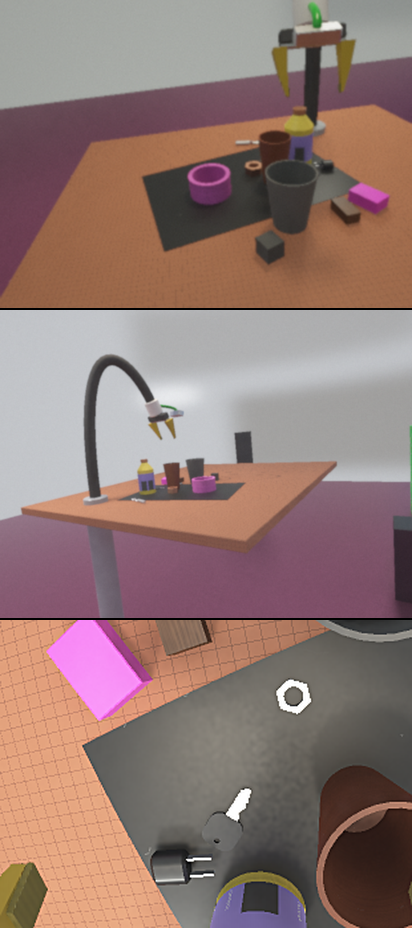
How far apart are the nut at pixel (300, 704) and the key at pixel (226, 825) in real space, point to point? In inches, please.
3.8 inches
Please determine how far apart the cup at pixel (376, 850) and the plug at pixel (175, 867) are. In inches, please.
5.3 inches
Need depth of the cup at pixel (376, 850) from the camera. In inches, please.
11.2 inches
